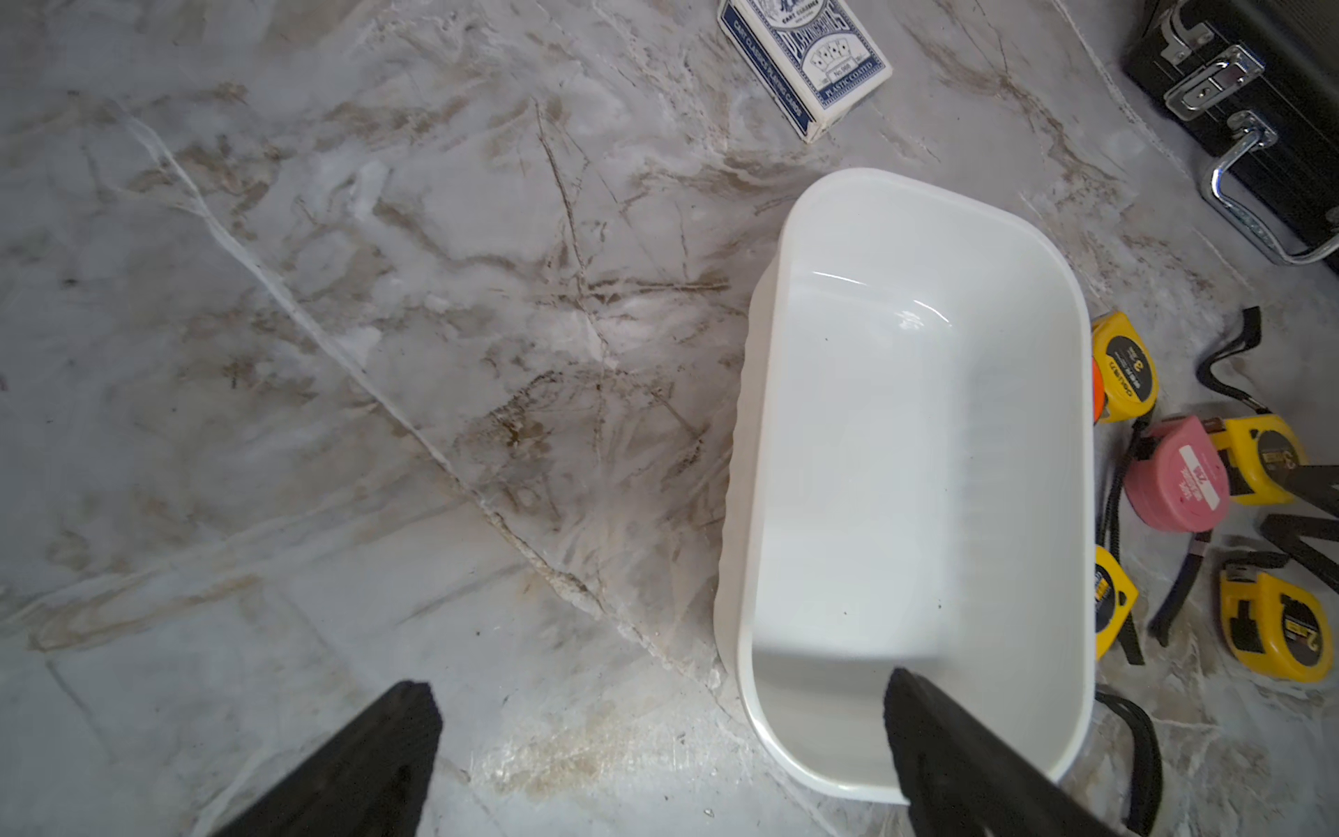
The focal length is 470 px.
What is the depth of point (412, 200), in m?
0.23
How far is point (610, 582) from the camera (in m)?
0.23
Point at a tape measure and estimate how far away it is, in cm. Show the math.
Location: (1127, 370)
Edge pixels: (1119, 311), (1131, 417)
Size in pixels = sqrt((1131 - 1119)^2 + (417 - 311)^2) = 107 px
Physical size ≈ 6.3 cm
Depth = focal length * physical size / size in pixels = 470 * 6.3 / 107 = 27.7 cm
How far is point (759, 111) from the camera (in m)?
0.28
